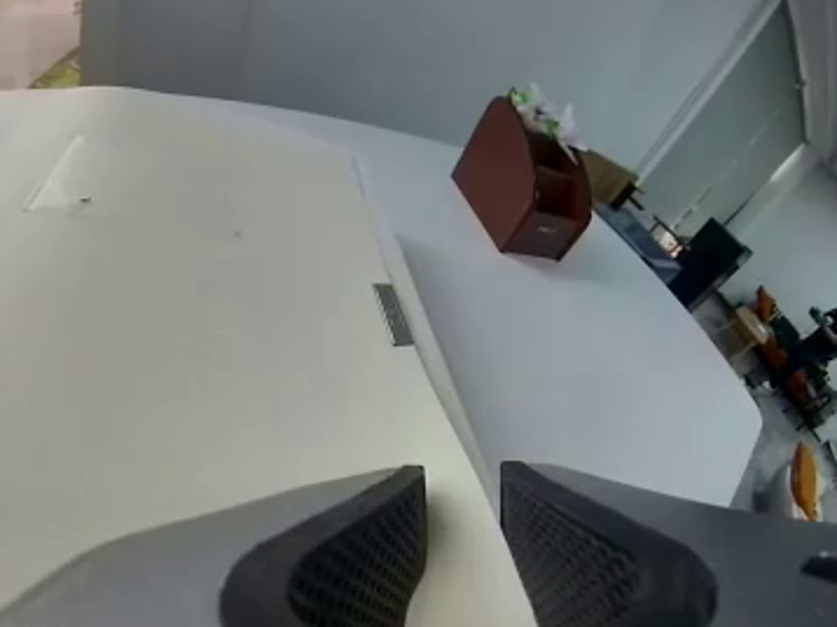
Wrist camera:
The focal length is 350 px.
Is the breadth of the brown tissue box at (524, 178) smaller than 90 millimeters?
No.
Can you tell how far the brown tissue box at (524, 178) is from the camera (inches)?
13.3 inches.
